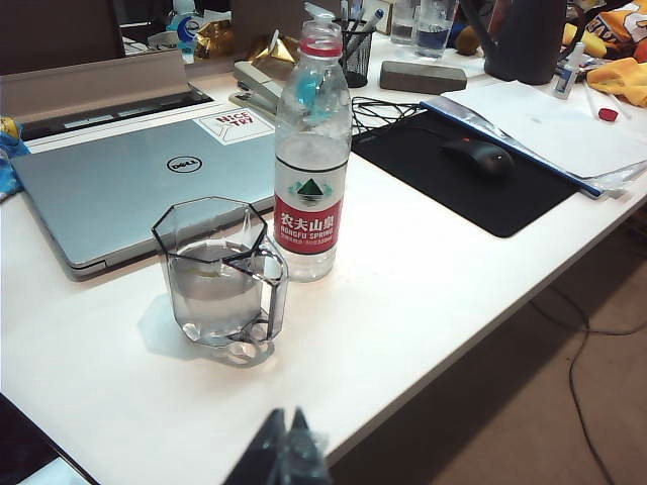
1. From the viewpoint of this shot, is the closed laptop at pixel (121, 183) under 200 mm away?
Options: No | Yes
No
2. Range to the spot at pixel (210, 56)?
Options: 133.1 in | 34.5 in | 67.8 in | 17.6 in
34.5 in
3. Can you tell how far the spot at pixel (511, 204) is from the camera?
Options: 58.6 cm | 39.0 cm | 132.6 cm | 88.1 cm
58.6 cm
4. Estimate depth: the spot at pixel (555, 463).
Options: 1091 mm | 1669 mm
1091 mm
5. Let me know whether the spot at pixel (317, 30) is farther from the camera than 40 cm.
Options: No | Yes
No
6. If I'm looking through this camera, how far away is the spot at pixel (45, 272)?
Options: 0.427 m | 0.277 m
0.427 m
